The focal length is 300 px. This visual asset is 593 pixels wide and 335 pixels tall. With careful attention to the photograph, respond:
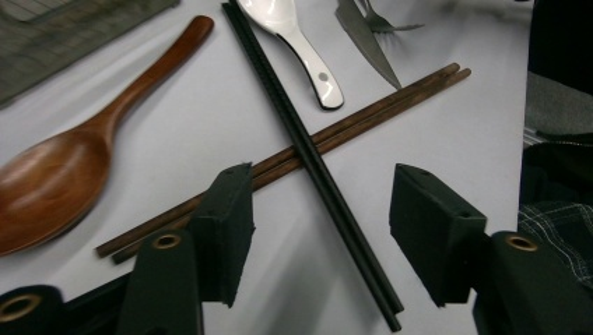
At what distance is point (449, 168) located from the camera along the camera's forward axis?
6.84 inches

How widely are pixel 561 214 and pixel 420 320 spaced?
19.9cm

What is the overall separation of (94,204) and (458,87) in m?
0.233

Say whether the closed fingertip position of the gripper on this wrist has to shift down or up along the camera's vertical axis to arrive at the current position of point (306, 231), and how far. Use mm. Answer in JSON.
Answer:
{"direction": "down", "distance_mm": 22}

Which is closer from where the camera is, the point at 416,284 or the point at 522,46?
the point at 416,284

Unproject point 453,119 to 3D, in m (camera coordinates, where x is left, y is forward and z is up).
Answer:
(-0.102, 0.197, 0.031)

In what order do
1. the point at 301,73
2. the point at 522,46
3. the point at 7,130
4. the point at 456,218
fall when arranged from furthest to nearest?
1. the point at 522,46
2. the point at 301,73
3. the point at 7,130
4. the point at 456,218

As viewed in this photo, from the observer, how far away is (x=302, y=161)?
15.6 centimetres

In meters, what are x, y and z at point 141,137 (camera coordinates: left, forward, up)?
(0.080, 0.157, 0.016)

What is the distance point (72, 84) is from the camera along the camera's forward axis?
6.71 inches

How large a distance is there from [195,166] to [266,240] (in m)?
0.052

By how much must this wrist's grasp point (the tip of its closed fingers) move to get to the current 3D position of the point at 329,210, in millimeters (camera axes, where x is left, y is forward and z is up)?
(-6, 27, -12)

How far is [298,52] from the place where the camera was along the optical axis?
193 millimetres

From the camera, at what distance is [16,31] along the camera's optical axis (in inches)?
5.72

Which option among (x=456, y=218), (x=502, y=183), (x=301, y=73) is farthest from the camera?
(x=301, y=73)

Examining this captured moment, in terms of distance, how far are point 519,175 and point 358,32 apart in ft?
0.486

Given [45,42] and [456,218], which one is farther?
[45,42]

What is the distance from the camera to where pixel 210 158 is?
0.512 ft

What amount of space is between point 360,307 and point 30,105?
194mm

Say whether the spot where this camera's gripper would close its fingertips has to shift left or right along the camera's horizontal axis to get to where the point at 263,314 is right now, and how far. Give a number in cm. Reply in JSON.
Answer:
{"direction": "left", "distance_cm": 2.3}

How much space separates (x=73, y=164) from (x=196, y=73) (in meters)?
0.088

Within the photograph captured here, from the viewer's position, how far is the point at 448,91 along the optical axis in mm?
211

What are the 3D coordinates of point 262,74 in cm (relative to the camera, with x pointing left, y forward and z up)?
(2.1, 18.5, 5.7)

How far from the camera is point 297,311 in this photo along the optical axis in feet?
0.400

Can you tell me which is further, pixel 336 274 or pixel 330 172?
pixel 330 172

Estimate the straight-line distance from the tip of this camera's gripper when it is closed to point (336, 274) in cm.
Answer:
4.4

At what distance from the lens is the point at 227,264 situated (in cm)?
7.1
